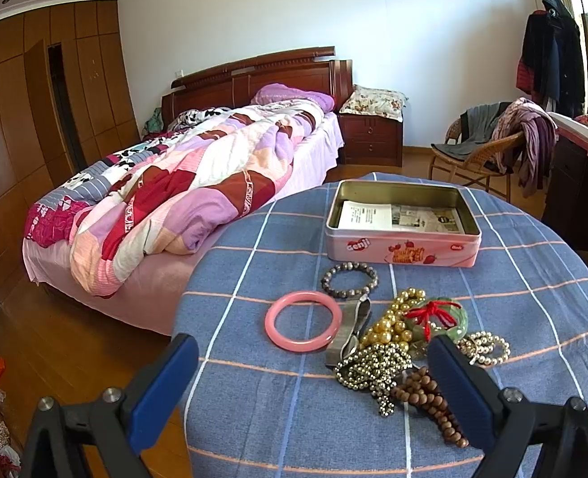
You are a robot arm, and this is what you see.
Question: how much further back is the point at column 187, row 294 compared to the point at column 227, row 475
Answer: 175 millimetres

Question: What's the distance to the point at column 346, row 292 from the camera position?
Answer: 290 millimetres

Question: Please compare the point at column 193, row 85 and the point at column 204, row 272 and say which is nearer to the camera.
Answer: The point at column 204, row 272

